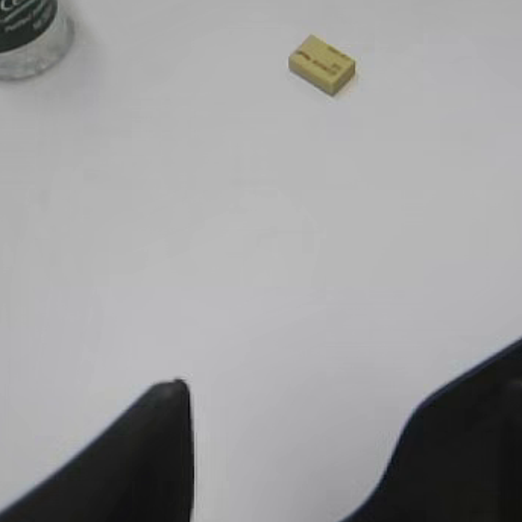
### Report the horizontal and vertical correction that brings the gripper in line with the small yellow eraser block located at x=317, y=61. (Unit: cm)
Roughly 1 cm left and 2 cm up.

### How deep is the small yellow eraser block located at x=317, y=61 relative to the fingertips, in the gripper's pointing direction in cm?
Close to 31 cm.

